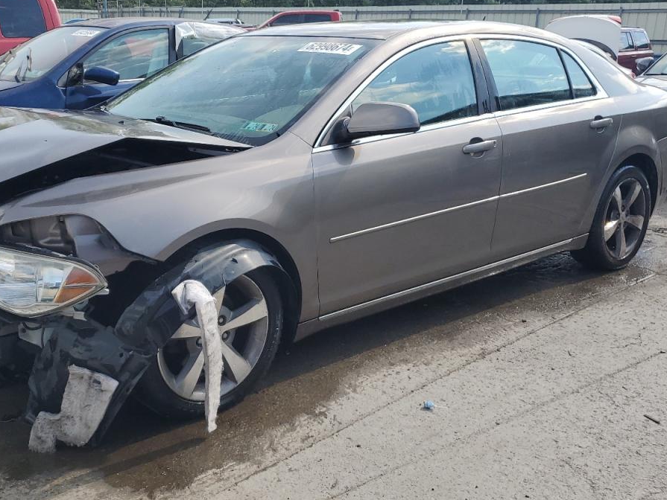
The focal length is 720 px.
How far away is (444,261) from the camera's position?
3889 mm

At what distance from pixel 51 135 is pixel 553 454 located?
7.92ft

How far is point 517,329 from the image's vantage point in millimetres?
4191

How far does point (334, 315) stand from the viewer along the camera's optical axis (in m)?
3.46

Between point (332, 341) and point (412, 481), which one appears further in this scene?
point (332, 341)

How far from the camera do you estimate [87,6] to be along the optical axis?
147ft

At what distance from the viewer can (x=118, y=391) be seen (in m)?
2.62

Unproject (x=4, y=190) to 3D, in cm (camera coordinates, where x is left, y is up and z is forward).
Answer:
(128, 23, 270)

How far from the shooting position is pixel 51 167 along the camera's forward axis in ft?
8.98

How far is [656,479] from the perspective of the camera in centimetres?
285

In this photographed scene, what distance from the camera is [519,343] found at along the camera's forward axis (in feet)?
13.1

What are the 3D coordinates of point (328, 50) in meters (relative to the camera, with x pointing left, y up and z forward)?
(0.03, 1.06, 3.76)

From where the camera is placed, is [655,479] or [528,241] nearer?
[655,479]

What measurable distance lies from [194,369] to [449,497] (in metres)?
1.09

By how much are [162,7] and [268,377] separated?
101 feet

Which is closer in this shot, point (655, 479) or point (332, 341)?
point (655, 479)

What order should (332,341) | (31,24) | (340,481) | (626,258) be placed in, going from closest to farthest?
1. (340,481)
2. (332,341)
3. (626,258)
4. (31,24)

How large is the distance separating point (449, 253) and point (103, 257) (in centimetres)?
194

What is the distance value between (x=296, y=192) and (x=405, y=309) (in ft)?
5.05

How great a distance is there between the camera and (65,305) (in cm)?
257

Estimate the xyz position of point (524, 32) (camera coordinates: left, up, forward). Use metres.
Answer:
(-1.18, 1.35, 4.48)

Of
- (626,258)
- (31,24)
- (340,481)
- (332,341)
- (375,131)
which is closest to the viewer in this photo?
(340,481)

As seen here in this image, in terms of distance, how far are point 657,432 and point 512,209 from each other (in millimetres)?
1438
